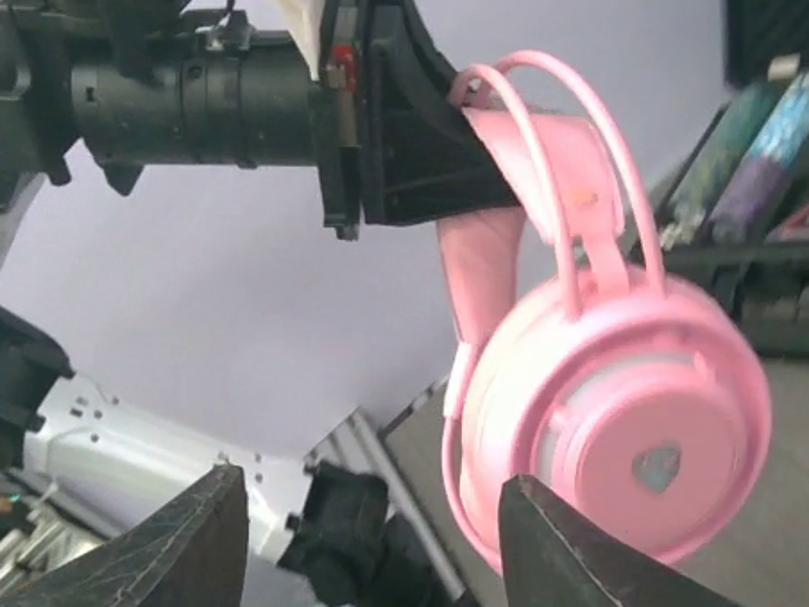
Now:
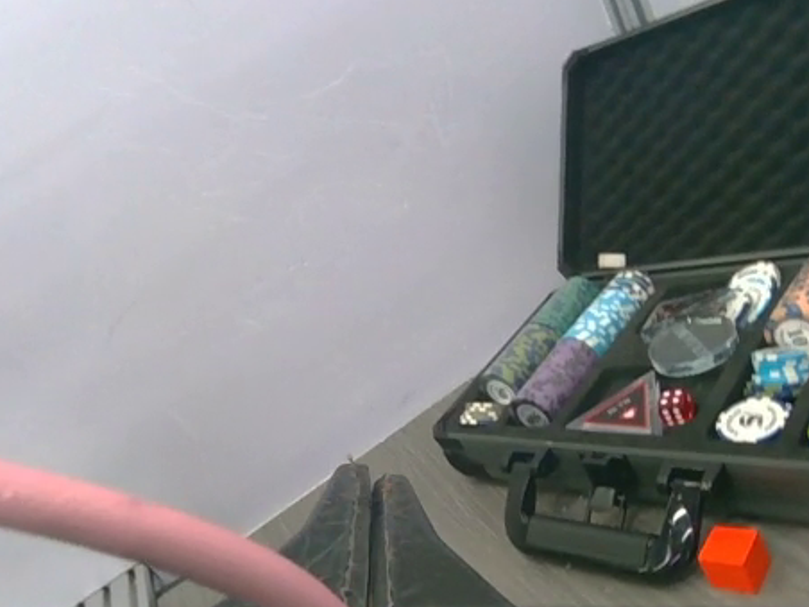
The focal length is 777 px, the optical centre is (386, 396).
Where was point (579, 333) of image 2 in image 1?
[763, 148]
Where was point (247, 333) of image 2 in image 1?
hidden
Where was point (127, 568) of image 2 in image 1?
[347, 415]
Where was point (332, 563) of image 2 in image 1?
on the gripper
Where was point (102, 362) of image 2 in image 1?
[307, 239]
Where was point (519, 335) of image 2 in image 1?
[699, 157]
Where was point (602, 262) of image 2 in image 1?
[774, 69]
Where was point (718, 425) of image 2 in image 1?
out of view
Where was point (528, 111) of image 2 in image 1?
out of view
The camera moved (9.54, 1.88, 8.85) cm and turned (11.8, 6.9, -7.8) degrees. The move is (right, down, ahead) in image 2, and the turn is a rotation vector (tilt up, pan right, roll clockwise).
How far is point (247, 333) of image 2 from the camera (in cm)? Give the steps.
Same point in image 1: hidden, so can't triangulate
Depth by eye ≈ 75.7 cm
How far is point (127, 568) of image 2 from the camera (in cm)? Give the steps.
Same point in image 1: (347, 415)
Lens distortion: small
With the camera's turn undone = (347, 415) rotated by (-11.8, -6.9, 7.8) degrees = (236, 567)
Parallax in x = 236 - 127 = 109 px
Pixels from centre = 236 - 386 = -150 px
Depth = (focal length · move right - pixels from centre · move ahead) / parallax = (777 · 9.54 - (-150) · 8.85) / 109 = (7412.58 - (-1327.5)) / 109 = 8740.08 / 109 = 80.2 cm
